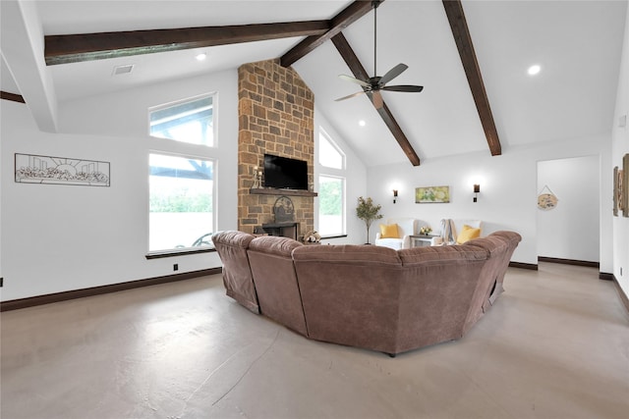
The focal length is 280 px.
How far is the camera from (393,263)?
2059 mm

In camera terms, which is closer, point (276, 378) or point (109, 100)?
point (276, 378)

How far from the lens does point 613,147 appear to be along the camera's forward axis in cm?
462

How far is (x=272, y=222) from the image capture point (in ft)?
19.6

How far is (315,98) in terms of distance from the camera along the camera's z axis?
278 inches

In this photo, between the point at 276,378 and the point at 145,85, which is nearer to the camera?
the point at 276,378

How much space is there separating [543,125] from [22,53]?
7241 mm

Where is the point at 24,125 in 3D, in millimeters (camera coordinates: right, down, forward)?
(-3552, -1034, 3410)

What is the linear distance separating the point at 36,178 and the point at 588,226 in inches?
379

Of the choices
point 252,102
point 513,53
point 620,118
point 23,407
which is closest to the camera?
point 23,407

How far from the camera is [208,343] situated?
251 centimetres

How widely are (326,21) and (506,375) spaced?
17.5 feet

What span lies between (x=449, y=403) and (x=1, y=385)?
9.89ft

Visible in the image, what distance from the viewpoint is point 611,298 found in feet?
12.3

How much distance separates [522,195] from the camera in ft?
19.1

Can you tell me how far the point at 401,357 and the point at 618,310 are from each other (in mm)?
3117

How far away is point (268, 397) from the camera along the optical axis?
1.79 m

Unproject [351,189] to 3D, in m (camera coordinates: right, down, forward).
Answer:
(1.07, -0.57, 8.12)

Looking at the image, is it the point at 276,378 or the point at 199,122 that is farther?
the point at 199,122

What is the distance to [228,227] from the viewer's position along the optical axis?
5.40 meters

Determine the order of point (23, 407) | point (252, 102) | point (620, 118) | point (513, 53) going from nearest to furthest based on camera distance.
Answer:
point (23, 407), point (620, 118), point (513, 53), point (252, 102)

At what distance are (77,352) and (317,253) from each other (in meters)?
2.22

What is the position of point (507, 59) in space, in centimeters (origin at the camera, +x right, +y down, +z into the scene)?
(310, -241, 448)
